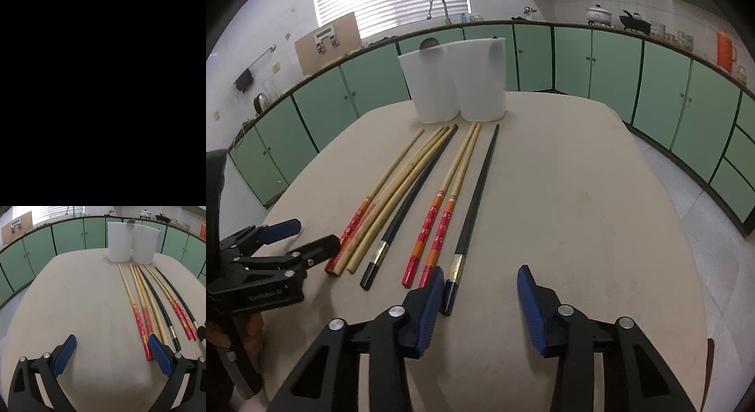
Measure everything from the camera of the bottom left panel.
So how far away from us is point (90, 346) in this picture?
11.4 cm

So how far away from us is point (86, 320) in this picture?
13.9 cm

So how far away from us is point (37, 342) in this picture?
11.8 cm

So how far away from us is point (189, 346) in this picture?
9.5 cm

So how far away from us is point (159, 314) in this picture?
13.7 cm

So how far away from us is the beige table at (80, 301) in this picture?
16.4 cm

